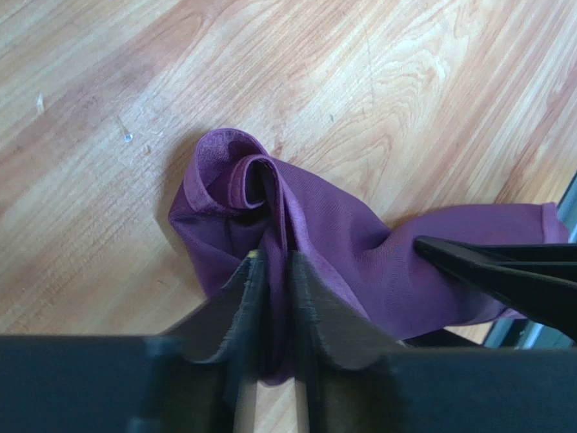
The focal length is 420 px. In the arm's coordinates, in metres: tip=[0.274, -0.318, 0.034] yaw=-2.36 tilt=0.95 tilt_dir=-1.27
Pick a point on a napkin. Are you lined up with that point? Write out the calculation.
Napkin: at (345, 234)
Going straight down, the gripper lands at: (243, 251)
Gap right in the picture ≈ 0.049 m
Gap up in the picture ≈ 0.004 m
Picture right, in the arm's axes = (cos(yaw), sin(yaw)) = (cos(-2.36), sin(-2.36)) = (-0.710, -0.704)
Picture up, in the arm's axes = (-sin(yaw), cos(yaw)) = (0.704, -0.710)
Move = gap right × picture right + gap up × picture up = 0.049 × (-0.710, -0.704) + 0.004 × (0.704, -0.710) = (-0.032, -0.037) m
New position = tip + move = (0.274, -0.318) + (-0.032, -0.037) = (0.242, -0.355) m
Length of the move = √((-0.032)² + (-0.037)²) = 0.049 m
Lined up (within 0.02 m)? 0.049 ≥ 0.02, so no
